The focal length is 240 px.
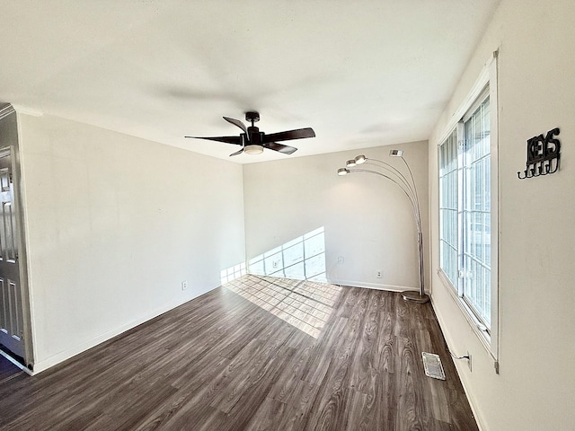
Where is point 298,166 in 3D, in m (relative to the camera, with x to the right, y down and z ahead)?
(0.22, -0.97, 4.84)

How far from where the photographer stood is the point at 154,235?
137 inches

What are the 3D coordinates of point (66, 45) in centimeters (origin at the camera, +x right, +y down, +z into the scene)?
(-129, -99, 142)

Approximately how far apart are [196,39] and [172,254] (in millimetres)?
3093

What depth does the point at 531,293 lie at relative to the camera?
1012 millimetres

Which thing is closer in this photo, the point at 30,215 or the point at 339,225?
the point at 30,215

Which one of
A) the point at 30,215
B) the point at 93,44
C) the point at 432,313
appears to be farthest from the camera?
the point at 432,313

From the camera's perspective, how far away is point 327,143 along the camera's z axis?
3871mm

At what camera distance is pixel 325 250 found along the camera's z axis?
4711 mm

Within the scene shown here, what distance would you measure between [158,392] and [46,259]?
1.72 m

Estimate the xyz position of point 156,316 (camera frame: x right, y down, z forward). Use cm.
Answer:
(-185, 143, 345)

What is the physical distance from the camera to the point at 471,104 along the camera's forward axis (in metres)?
1.79

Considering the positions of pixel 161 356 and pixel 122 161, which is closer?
pixel 161 356

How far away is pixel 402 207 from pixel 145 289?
13.5 ft

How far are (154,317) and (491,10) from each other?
4.41 metres

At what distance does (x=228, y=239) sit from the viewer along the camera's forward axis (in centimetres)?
494

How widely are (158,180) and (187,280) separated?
1.66 metres

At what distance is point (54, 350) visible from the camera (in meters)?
2.44

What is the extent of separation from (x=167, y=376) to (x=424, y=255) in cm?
385

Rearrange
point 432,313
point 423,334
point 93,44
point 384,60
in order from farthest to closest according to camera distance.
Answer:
point 432,313
point 423,334
point 384,60
point 93,44

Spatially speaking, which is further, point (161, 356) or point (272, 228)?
point (272, 228)

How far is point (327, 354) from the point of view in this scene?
2490 mm

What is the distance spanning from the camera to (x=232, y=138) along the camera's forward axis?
2514 mm
